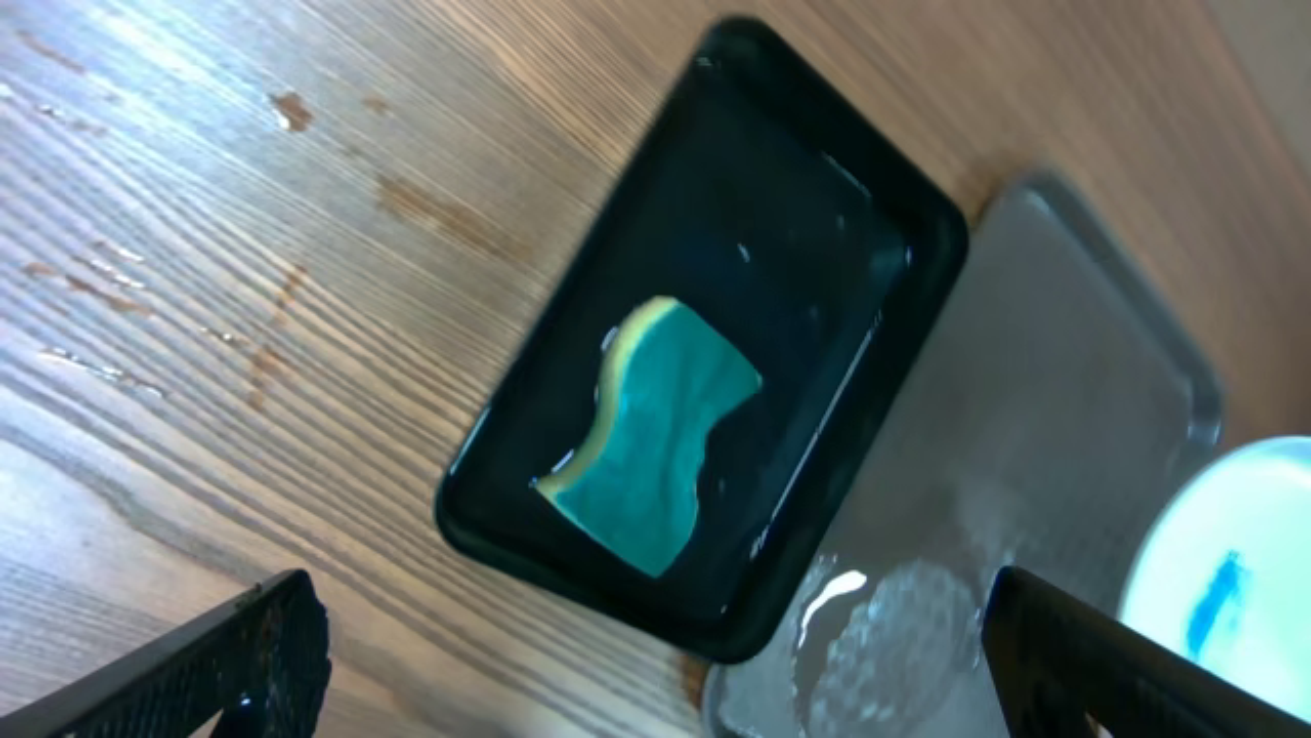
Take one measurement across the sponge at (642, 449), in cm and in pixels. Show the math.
True span ≈ 11.3 cm
Opposite edges: (597, 539), (707, 324)
Span in pixels = √((707 - 597)² + (539 - 324)²) = 242 px
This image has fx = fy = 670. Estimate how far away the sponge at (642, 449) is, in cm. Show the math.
Depth = focal length · true span / span in pixels = 670 · 11.3 / 242 = 31.3 cm
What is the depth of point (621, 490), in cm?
30.8
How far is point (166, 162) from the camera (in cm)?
25.5
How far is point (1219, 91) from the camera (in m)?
0.479
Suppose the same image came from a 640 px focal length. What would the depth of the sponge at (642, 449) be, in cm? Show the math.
Depth = focal length · true span / span in pixels = 640 · 11.3 / 242 = 29.9 cm
